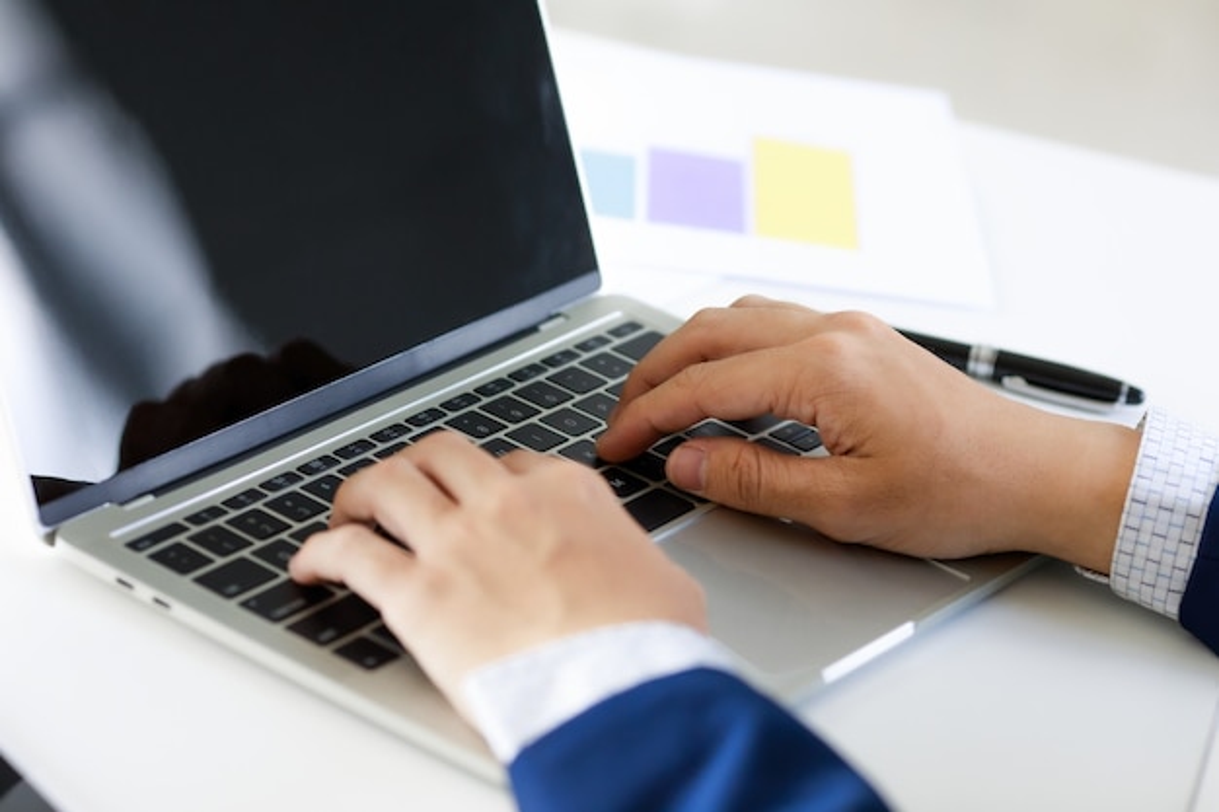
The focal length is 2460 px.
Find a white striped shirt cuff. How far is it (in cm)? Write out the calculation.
Position in the image: (579, 678)
Edge pixels: (472, 713), (709, 637)
Apparent span = √((709 − 472)² + (713 − 637)²) = 249 px
Physical span ≈ 7.3 cm
Distance = focal length × physical span ÷ apparent span = 2460 × 7.3 ÷ 249 = 72.1 cm
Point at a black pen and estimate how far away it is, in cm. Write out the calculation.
Position in the image: (1031, 374)
Edge pixels: (900, 332), (1142, 402)
Apparent span = √((1142 − 900)² + (402 − 332)²) = 252 px
Physical span ≈ 9.8 cm
Distance = focal length × physical span ÷ apparent span = 2460 × 9.8 ÷ 252 = 95.7 cm
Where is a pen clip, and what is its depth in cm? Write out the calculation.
Position in the image: (1054, 396)
Edge pixels: (999, 382), (1112, 409)
Apparent span = √((1112 − 999)² + (409 − 382)²) = 116 px
Physical span ≈ 4.5 cm
Distance = focal length × physical span ÷ apparent span = 2460 × 4.5 ÷ 116 = 95.4 cm
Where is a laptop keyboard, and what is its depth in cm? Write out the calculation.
Position in the image: (489, 421)
Edge pixels: (180, 573), (805, 427)
Apparent span = √((805 − 180)² + (573 − 427)²) = 642 px
Physical span ≈ 22.0 cm
Distance = focal length × physical span ÷ apparent span = 2460 × 22.0 ÷ 642 = 84.3 cm
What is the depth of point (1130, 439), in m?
0.878
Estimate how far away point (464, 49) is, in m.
0.928
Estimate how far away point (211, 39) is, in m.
0.844
